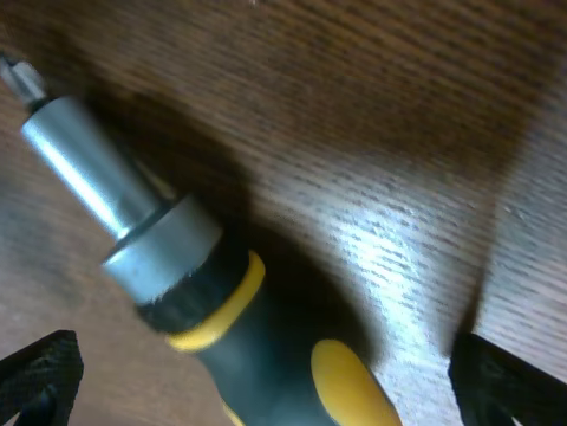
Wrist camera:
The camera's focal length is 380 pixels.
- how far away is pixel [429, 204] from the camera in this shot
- 8.0 centimeters or so.
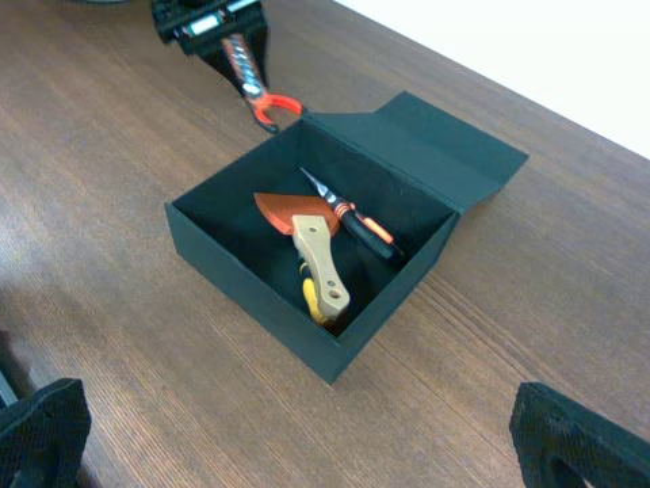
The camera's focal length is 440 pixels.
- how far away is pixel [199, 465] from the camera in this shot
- 33.2 centimeters or so.
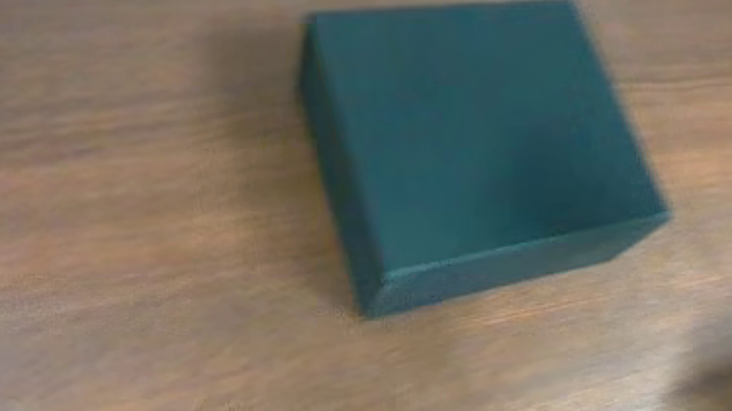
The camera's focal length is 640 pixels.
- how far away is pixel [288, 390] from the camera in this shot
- 39.2 centimeters or so.
